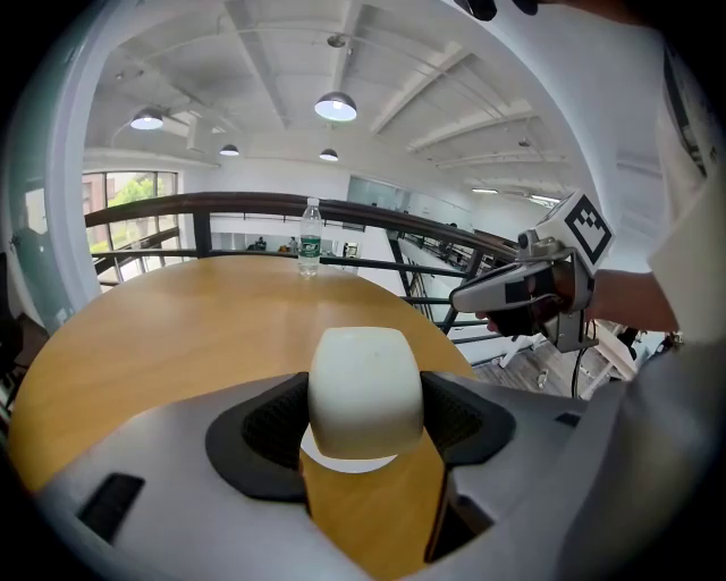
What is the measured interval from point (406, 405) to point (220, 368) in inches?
10.44

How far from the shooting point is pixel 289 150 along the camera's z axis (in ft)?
12.082

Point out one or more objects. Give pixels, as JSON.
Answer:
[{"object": "water bottle", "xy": [309, 240]}]

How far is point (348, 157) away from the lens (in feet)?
13.567

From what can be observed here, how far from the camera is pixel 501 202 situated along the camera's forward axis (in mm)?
4419

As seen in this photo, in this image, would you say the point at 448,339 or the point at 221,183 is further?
the point at 221,183

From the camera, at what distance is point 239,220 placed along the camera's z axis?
414.2 centimetres

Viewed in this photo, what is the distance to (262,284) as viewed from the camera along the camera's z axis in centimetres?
41.6

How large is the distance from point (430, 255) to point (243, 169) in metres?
5.675

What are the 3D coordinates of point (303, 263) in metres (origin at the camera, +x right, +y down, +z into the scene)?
(-0.180, -0.085, 0.486)

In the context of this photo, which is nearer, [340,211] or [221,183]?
[340,211]

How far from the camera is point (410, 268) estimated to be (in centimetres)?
76.8

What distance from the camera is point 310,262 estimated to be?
489 millimetres

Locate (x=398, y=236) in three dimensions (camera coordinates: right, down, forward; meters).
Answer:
(1.122, -1.833, 5.378)

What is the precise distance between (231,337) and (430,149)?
6.077 metres

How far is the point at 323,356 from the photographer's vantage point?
78 millimetres

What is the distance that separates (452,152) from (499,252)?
508.6 centimetres

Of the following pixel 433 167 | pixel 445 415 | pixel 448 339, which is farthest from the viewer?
pixel 433 167
